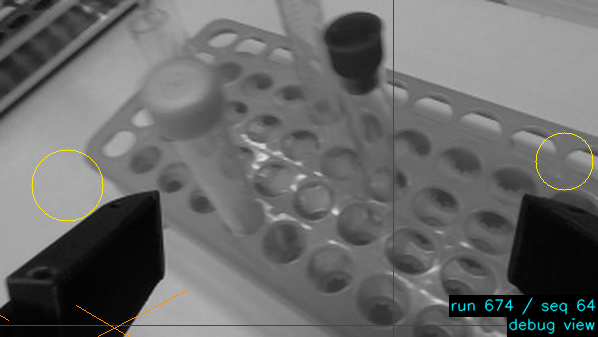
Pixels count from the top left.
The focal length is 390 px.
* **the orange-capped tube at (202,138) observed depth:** 10.5 centimeters
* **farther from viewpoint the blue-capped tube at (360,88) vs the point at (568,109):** the point at (568,109)
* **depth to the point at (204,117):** 10.0 centimeters
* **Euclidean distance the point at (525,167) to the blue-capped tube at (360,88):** 9.0 centimeters
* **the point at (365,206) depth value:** 16.3 centimeters
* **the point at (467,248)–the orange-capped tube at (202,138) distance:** 10.6 centimeters
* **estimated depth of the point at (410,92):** 19.1 centimeters
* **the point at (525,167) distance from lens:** 15.9 centimeters
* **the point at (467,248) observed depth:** 14.6 centimeters
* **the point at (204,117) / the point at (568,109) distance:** 21.9 centimeters
